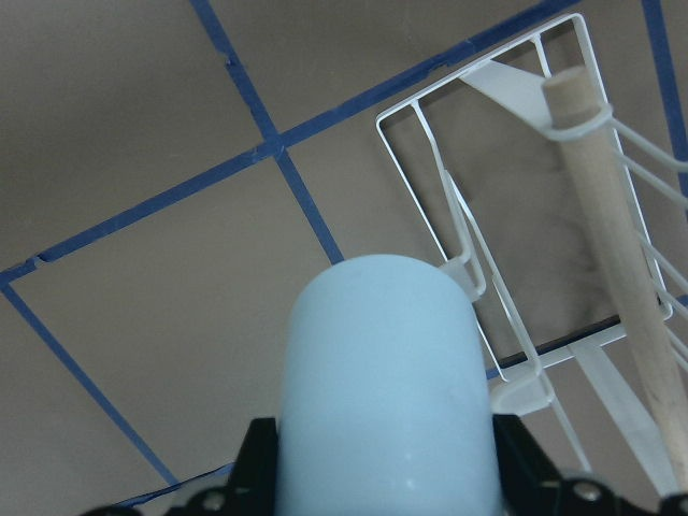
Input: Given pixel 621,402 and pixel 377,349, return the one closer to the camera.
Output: pixel 377,349
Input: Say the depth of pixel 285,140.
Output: around 13.0 inches
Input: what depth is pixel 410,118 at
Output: around 12.5 inches
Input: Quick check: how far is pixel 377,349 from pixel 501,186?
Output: around 9.2 inches
